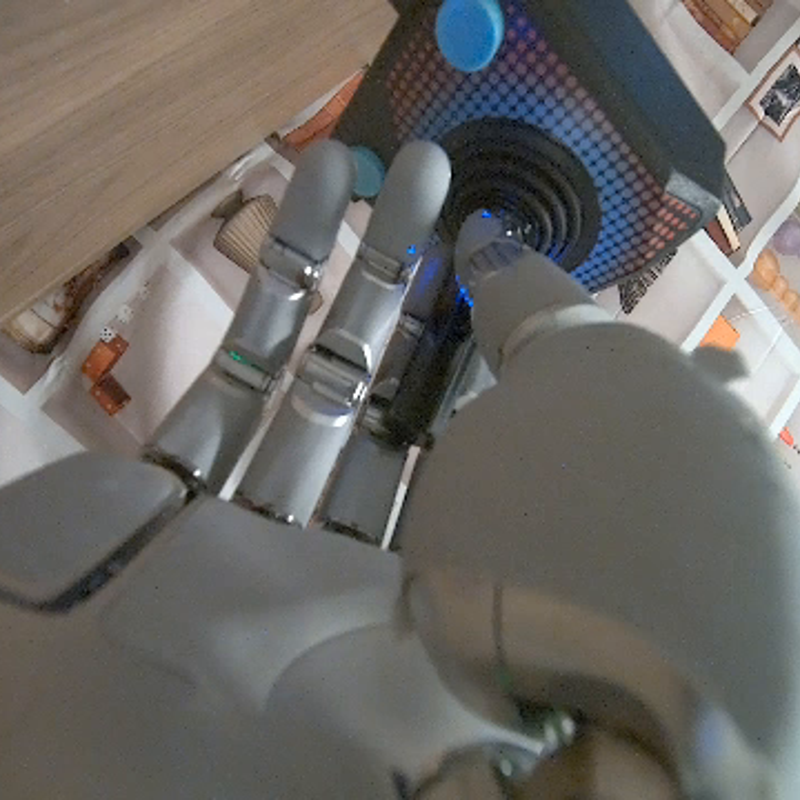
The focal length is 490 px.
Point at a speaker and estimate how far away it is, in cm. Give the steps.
Position in the image: (576, 134)
Edge pixels: (388, 39), (707, 215)
Size in the image = sqrt((707 - 388)^2 + (215 - 39)^2) = 364 px
True size: about 8.9 cm
Depth = focal length * true size / size in the image = 490 * 8.9 / 364 = 12.0 cm
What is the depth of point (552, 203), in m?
0.126
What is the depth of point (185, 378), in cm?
48.7
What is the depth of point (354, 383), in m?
0.112
